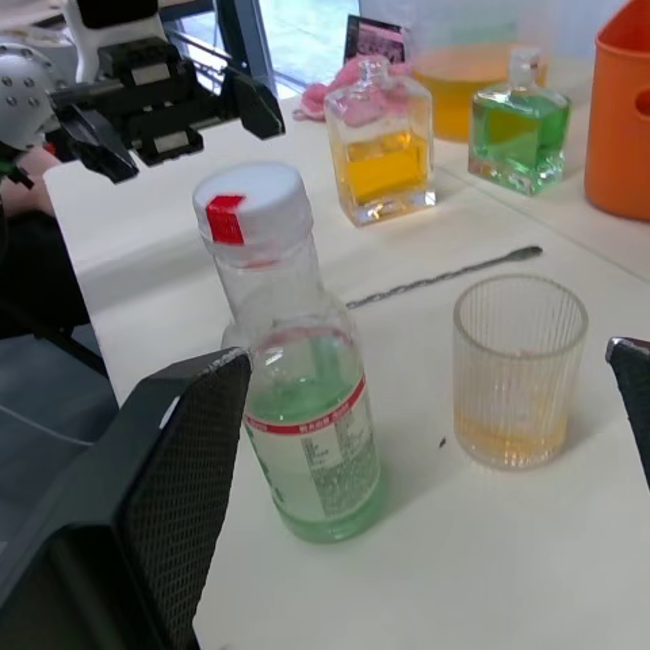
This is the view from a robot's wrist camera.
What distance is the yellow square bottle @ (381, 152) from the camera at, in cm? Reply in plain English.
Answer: Measured from the camera, the yellow square bottle @ (381, 152) is 49.3 centimetres away.
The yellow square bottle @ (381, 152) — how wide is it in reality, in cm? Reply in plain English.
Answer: Measured across, the yellow square bottle @ (381, 152) comes to 9.5 centimetres.
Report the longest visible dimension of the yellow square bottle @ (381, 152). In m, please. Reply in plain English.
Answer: The actual length of the yellow square bottle @ (381, 152) is close to 0.147 metres.
